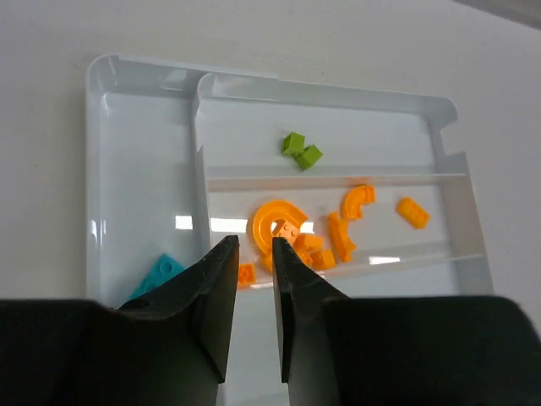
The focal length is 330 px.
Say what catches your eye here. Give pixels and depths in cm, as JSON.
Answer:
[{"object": "white tray", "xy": [139, 152], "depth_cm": 24.9}]

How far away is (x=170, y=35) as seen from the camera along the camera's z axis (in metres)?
0.277

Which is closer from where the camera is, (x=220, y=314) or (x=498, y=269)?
(x=220, y=314)

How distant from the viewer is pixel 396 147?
0.339 metres

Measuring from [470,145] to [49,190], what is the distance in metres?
0.421

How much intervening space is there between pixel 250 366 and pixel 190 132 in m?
0.189

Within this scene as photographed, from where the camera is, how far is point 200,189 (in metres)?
0.244

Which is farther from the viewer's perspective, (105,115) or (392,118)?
(392,118)

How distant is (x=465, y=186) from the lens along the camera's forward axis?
1.076 ft

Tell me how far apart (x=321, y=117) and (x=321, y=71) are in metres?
0.052

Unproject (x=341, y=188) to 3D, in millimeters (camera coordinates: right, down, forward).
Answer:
(63, -18, 305)

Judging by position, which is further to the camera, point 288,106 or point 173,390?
point 288,106

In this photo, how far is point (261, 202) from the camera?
0.901 ft

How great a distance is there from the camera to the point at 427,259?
1.075 ft

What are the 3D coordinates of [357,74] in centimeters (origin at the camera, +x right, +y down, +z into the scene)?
(8.9, -13.9, 34.1)

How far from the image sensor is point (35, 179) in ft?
0.736

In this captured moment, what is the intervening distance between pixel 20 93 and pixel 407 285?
352 millimetres

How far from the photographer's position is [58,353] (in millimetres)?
31
